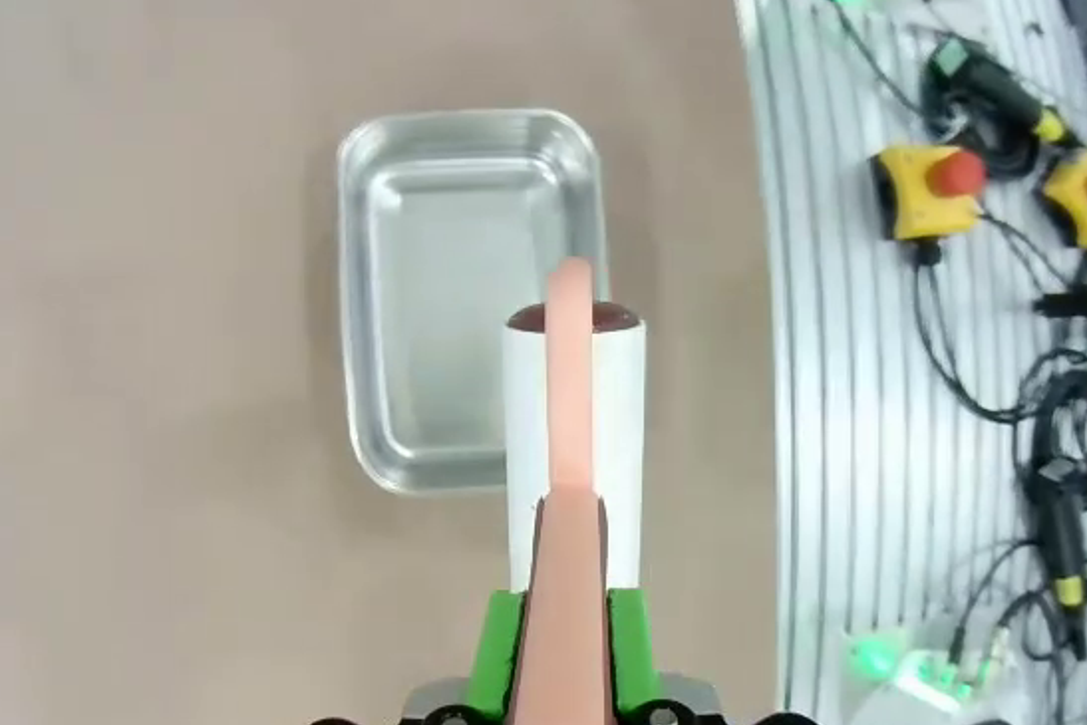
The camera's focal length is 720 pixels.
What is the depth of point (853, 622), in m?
0.616
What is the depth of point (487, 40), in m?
0.376
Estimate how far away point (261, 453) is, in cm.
37.7
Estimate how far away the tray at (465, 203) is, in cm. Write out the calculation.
Actual size ≈ 18.6 cm
Edge pixels: (467, 113), (481, 490)
Apparent size = √((481 − 467)² + (490 − 113)²) = 377 px
Distance from the camera = focal length × actual size / apparent size = 720 × 18.6 / 377 = 35.5 cm
